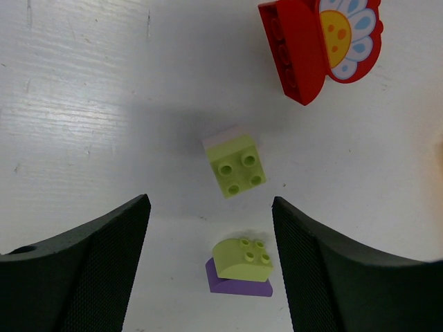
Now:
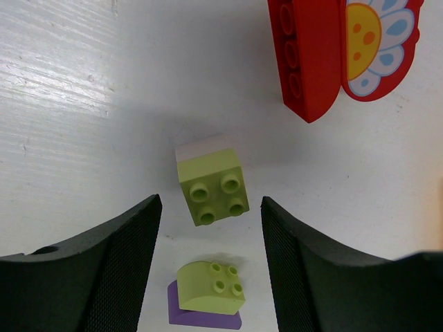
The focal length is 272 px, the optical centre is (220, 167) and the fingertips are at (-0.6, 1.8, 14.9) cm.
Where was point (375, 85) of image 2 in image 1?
[354, 69]
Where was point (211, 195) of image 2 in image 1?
[234, 170]
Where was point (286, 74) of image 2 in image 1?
[283, 70]
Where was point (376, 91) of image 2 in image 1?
[356, 74]
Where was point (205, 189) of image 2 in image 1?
[230, 165]
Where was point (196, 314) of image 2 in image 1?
[232, 282]
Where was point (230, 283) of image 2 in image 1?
[258, 253]
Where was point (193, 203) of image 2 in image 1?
[221, 178]
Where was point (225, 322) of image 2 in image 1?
[258, 289]
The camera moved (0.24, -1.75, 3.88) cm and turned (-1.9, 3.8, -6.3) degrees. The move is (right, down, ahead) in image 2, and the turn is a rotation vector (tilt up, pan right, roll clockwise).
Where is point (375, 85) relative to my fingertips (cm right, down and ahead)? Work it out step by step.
In image 1: (354, 69)
Lens distortion: small
With the camera's turn undone = (354, 69) rotated by (1.9, -3.8, 6.3) degrees = (344, 76)
Disparity in x = 344 − 375 = -31 px
Pixels from centre = 344 − 220 = 124 px
Depth = (focal length × move right − pixels from centre × move ahead) / disparity = (272 × 0.24 − 124 × 3.88) / (-31) = (65.28 − 481.12) / (-31) = -415.84 / (-31) = 13.4 cm
Right of the camera = (x − centre x) × depth / focal length = (375 − 220) × 13.4 / 272 = 7.6 cm
Down from the camera = (y − centre y) × depth / focal length = (85 − 167) × 13.4 / 272 = -4.0 cm
Offset = (right, down, depth) − fingertips = (7.6, -4.0, 13.4) − (-0.6, 1.8, 14.9) = (8.2, -5.8, -1.5) cm
Would the fingertips close on that exact spot? no
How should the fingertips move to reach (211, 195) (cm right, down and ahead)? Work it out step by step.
In image 1: (234, 170)
Lens distortion: small
With the camera's turn undone = (234, 170) rotated by (1.9, -3.8, 6.3) degrees = (216, 162)
Disparity in y = 162 − 195 = -33 px
Pixels from centre = 162 − 167 = -5 px
Depth = (focal length × move down − pixels from centre × move ahead) / disparity = (272 × (-1.75) − (-5) × 3.88) / (-33) = (-476 − (-19.4)) / (-33) = -456.6 / (-33) = 13.8 cm
Right of the camera = (x − centre x) × depth / focal length = (211 − 220) × 13.8 / 272 = -0.5 cm
Down from the camera = (y − centre y) × depth / focal length = (195 − 167) × 13.8 / 272 = 1.4 cm
Offset = (right, down, depth) − fingertips = (-0.5, 1.4, 13.8) − (-0.6, 1.8, 14.9) = (0.1, -0.4, -1.1) cm
Would the fingertips close on that exact spot? maybe
